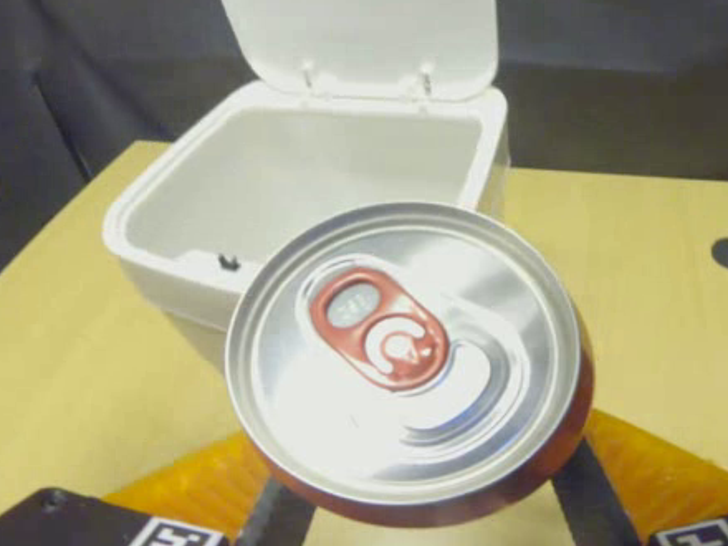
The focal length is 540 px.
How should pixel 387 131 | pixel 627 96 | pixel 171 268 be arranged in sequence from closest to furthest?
pixel 171 268
pixel 387 131
pixel 627 96

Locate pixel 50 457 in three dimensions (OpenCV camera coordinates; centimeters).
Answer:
(-34.6, 24.3, 46.7)

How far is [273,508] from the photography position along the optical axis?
0.327 feet

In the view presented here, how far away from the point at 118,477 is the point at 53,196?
871 mm

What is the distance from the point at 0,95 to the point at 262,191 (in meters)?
0.903

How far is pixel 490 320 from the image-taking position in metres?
0.095

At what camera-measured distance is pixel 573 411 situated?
8.9cm

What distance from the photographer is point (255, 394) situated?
10.1cm

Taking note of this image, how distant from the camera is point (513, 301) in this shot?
9.5 cm

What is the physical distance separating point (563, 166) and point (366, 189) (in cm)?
36.0

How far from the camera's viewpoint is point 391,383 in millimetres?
92

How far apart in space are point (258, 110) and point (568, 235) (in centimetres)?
38.5

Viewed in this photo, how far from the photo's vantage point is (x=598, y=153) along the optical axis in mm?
603

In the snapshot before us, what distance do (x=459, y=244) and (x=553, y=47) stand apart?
1.710ft

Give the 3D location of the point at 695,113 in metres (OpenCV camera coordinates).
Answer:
(0.382, -0.198, 0.497)

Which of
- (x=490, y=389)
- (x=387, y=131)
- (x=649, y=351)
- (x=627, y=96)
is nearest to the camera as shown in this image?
(x=490, y=389)

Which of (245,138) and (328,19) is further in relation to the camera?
(245,138)

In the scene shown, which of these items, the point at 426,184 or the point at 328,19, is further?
the point at 426,184

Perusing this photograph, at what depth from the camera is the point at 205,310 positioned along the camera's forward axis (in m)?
0.262

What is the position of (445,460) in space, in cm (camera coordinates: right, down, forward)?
(1.3, 3.9, 8.8)

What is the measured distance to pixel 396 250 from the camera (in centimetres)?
10.4

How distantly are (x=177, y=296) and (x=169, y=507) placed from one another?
181 millimetres
